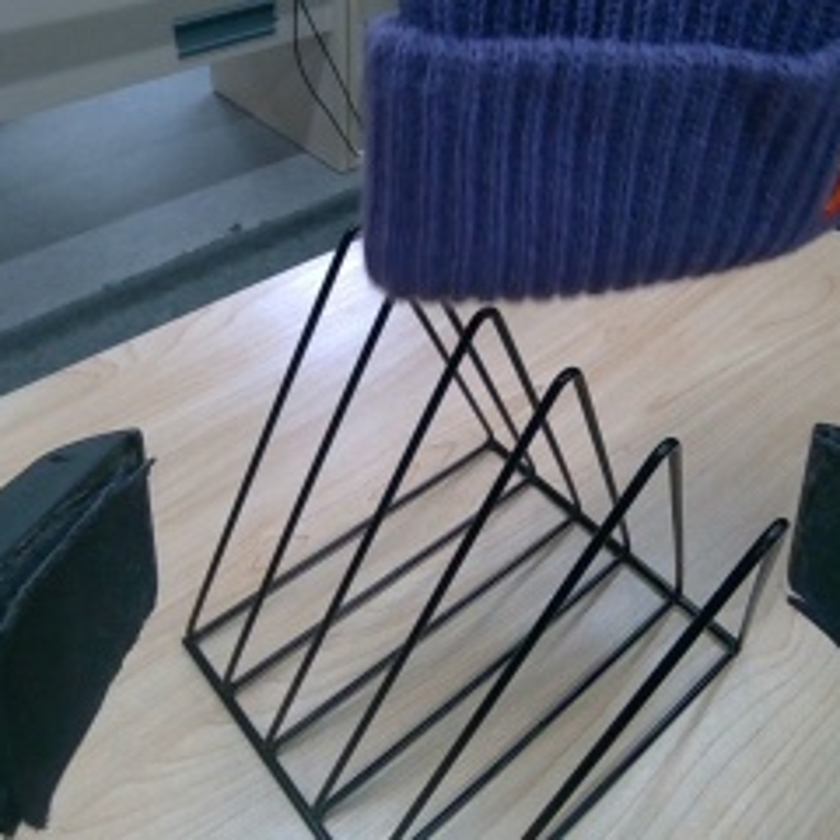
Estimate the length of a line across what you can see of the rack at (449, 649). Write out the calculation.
Real size ~ 23.4 cm
Edge pixels: (251, 459), (647, 748)
Size in the image = sqrt((647 - 251)**2 + (748 - 459)**2) = 490 px
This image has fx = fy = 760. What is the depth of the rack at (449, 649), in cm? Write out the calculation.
Depth = focal length * real size / size in the image = 760 * 23.4 / 490 = 36.3 cm
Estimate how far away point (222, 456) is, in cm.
41.0
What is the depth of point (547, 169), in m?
0.159
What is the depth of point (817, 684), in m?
0.332
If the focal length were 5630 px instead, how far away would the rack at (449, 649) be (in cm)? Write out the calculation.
Depth = focal length * real size / size in the image = 5630 * 23.4 / 490 = 268.9 cm
